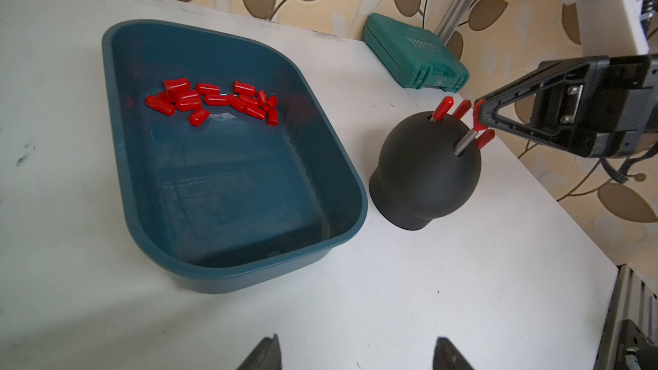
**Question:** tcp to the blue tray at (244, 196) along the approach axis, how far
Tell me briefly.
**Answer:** Still 0.161 m.

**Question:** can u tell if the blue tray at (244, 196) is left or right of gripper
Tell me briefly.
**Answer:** Easy: left.

